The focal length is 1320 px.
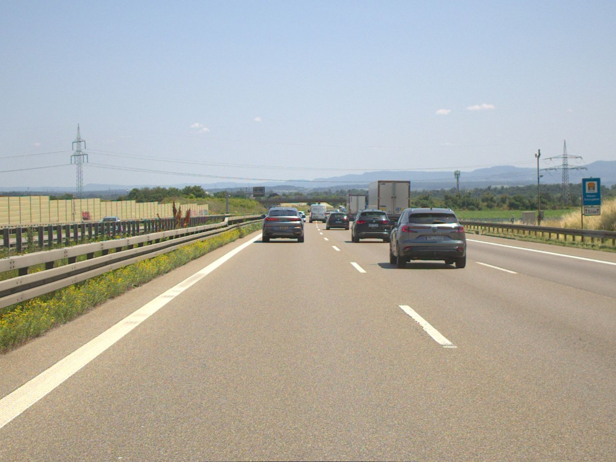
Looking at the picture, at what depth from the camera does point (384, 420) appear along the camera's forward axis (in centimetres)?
947

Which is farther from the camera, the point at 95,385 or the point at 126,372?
the point at 126,372

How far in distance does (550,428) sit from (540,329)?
25.2 feet

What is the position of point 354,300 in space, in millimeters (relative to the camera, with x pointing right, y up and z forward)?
(764, -1123, 21641)

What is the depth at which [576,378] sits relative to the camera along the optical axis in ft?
38.7

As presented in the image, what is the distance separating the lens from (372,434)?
884 centimetres

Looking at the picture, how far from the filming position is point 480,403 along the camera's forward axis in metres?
10.4

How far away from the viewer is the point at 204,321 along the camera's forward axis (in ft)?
57.9

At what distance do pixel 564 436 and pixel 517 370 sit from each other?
145 inches

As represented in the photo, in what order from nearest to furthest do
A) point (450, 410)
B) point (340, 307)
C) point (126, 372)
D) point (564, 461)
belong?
point (564, 461), point (450, 410), point (126, 372), point (340, 307)

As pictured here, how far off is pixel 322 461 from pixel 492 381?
13.5 feet

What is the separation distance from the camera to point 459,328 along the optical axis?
16872 mm

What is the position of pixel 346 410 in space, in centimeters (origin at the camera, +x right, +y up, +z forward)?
(29, -135, 998)

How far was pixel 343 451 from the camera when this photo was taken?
8.11m

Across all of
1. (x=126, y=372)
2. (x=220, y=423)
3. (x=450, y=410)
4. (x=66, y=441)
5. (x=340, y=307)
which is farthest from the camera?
(x=340, y=307)

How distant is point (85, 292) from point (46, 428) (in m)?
9.62

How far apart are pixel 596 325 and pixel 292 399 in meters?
7.90

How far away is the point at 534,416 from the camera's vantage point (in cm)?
978

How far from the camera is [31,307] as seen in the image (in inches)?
623

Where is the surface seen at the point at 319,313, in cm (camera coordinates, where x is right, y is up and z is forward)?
(17, -117, 1887)

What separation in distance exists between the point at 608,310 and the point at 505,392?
363 inches

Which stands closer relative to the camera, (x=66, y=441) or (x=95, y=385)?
(x=66, y=441)

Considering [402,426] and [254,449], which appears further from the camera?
[402,426]
